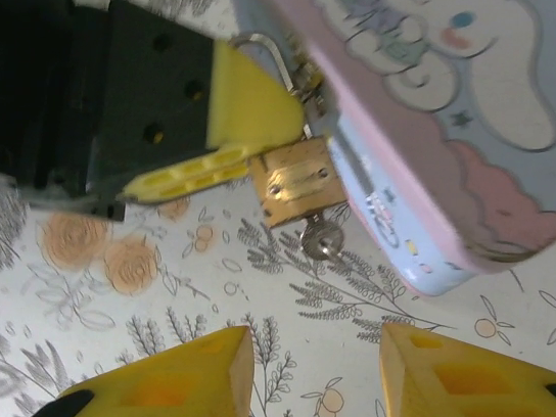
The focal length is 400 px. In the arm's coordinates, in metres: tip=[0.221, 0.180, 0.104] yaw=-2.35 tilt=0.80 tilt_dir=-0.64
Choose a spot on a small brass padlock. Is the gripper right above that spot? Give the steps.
Small brass padlock: pixel (296, 181)
Where the gripper would land: (345, 342)
Offset right in the picture: about -0.008 m
Offset up in the picture: about 0.052 m
Picture right, in the arm's axes = (cos(yaw), sin(yaw)) = (cos(-2.35), sin(-2.35)) = (-0.703, -0.711)
Picture up, in the arm's axes = (-sin(yaw), cos(yaw)) = (0.711, -0.703)
Move = offset right * picture right + offset up * picture up = -0.008 * (-0.703, -0.711) + 0.052 * (0.711, -0.703) = (0.043, -0.031) m
Goal = tip + move = (0.221, 0.180) + (0.043, -0.031) = (0.264, 0.149) m
Distance to move = sqrt(0.043^2 + (-0.031)^2) = 0.053 m
Lined up (within 0.02 m)? 0.053 >= 0.02, so no
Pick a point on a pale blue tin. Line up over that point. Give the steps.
Pale blue tin: pixel (472, 101)
Where the gripper would land: (345, 342)
Offset right in the picture: about 0.045 m
Offset up in the picture: about 0.061 m
Picture right, in the arm's axes = (cos(yaw), sin(yaw)) = (cos(-2.35), sin(-2.35)) = (-0.703, -0.711)
Picture up, in the arm's axes = (-sin(yaw), cos(yaw)) = (0.711, -0.703)
Move = offset right * picture right + offset up * picture up = 0.045 * (-0.703, -0.711) + 0.061 * (0.711, -0.703) = (0.012, -0.075) m
Goal = tip + move = (0.221, 0.180) + (0.012, -0.075) = (0.233, 0.105) m
Distance to move = sqrt(0.012^2 + (-0.075)^2) = 0.076 m
Lined up before the move (within 0.02 m)? 0.076 >= 0.02, so no
